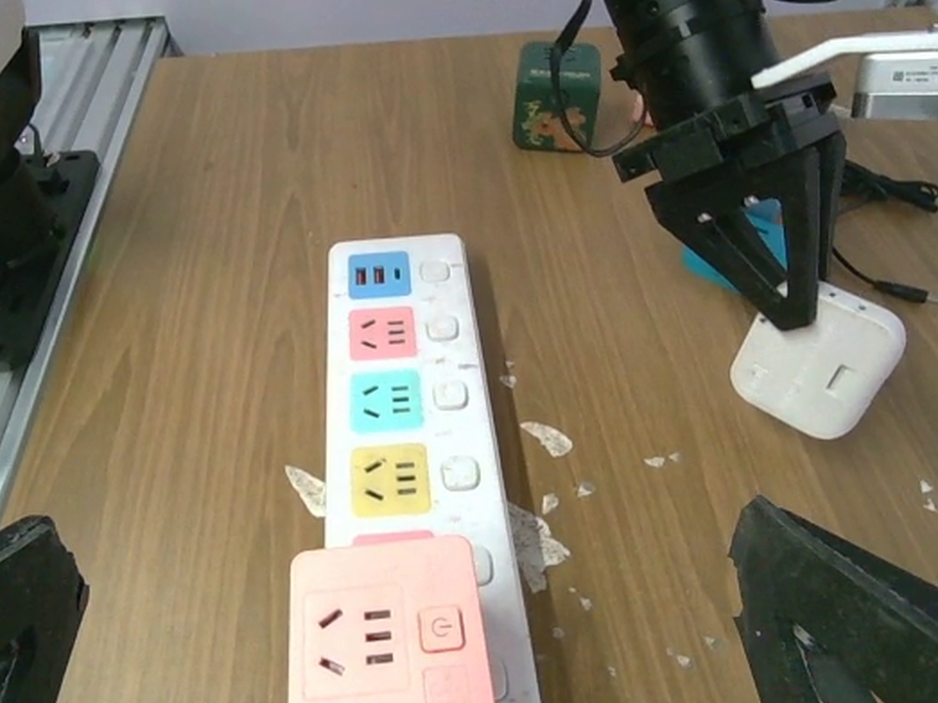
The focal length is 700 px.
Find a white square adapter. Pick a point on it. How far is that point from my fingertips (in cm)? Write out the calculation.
Where the fingertips would meet: pixel (406, 554), depth ≈ 9.6 cm
White square adapter: pixel (816, 377), depth ≈ 31.2 cm
Forward = object depth - fingertip depth = 31.2 - 9.6 = 21.6 cm
Right of the fingertips ≈ 18.5 cm
Down from the fingertips ≈ -0.4 cm
Total distance = sqrt(forward^2 + right^2 + down^2) = sqrt(21.6^2 + 18.5^2 + (-0.4)^2) = 28.4 cm
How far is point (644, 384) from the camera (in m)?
0.372
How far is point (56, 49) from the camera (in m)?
0.641
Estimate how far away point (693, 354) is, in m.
0.385
